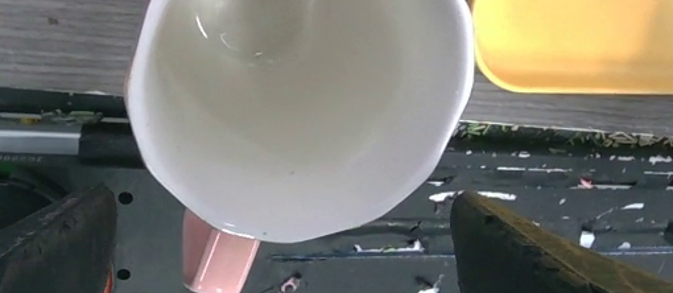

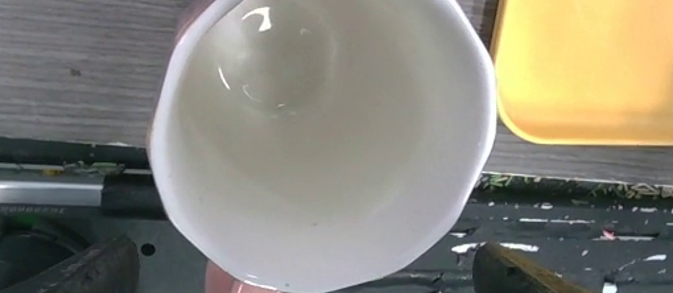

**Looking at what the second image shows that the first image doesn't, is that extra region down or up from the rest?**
up

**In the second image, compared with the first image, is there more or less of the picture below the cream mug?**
less

